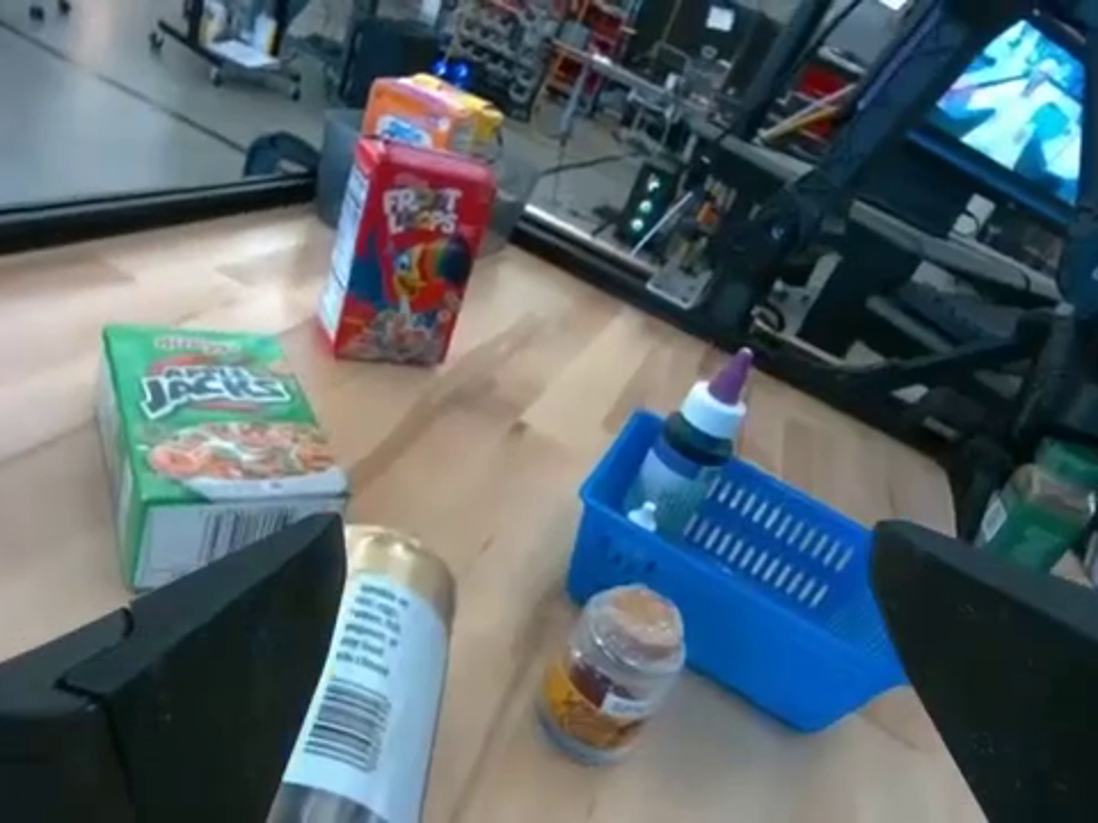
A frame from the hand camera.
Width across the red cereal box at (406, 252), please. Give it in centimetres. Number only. 9.0
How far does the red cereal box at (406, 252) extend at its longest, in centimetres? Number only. 14.7
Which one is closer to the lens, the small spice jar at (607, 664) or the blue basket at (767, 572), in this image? small spice jar
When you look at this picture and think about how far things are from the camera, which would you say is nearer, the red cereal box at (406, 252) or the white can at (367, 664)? white can
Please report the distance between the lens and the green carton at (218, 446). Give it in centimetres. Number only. 31.2
